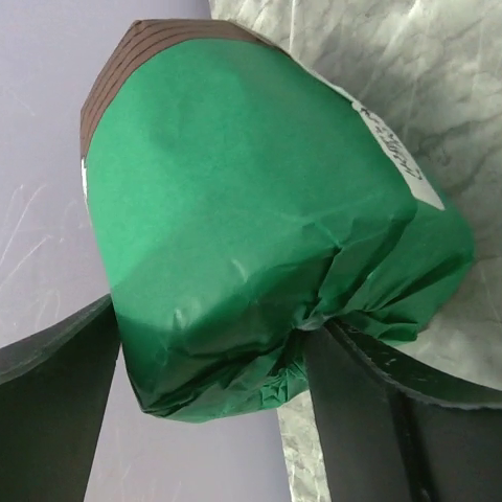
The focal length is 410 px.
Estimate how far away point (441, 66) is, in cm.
13.6
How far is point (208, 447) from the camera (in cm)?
27.3
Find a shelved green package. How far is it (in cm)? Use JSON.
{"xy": [263, 209], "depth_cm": 9.2}
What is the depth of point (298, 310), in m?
0.101
